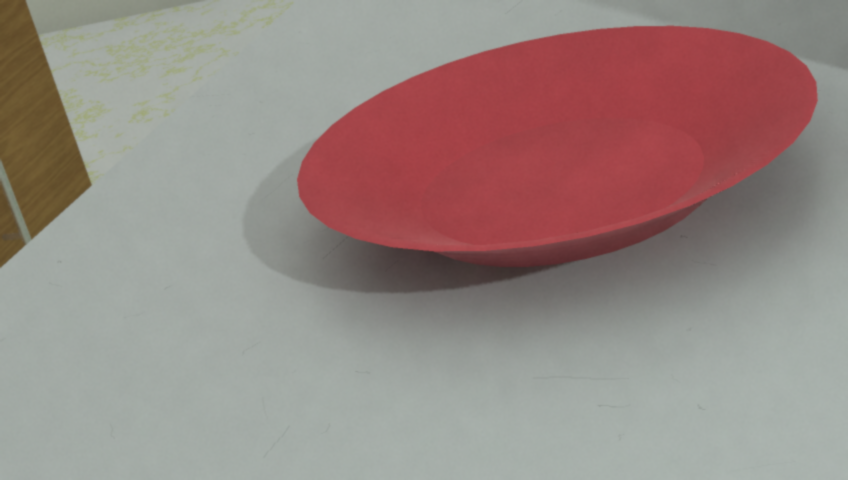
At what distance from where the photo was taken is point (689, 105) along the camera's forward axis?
16.43 inches

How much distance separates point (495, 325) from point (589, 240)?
0.101 ft

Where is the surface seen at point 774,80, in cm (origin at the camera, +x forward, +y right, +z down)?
(39.5, 9.8, -4.5)

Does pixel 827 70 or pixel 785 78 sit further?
pixel 827 70

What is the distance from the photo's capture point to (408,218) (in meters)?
0.394

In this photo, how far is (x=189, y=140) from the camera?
50.8cm

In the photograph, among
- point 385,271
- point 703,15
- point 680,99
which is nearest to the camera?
point 385,271

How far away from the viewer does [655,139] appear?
0.411 m

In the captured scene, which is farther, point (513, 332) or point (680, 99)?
point (680, 99)

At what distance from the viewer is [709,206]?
1.232 feet

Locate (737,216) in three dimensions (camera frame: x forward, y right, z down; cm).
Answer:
(36.7, 8.2, -0.6)

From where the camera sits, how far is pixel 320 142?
420mm

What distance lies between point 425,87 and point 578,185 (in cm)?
7.6

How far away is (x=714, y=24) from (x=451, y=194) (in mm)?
143

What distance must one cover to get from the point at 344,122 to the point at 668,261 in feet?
0.399

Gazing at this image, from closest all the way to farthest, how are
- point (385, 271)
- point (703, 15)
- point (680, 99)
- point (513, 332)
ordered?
1. point (513, 332)
2. point (385, 271)
3. point (680, 99)
4. point (703, 15)

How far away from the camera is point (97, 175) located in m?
2.816

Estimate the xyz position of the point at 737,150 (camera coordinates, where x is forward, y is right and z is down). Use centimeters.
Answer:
(37.9, 8.4, -2.4)

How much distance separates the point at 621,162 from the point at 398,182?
0.213ft

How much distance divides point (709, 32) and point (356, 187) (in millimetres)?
120

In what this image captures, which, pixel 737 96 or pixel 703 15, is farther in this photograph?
pixel 703 15

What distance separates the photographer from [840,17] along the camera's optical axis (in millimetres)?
476

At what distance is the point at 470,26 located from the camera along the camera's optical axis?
55.3cm
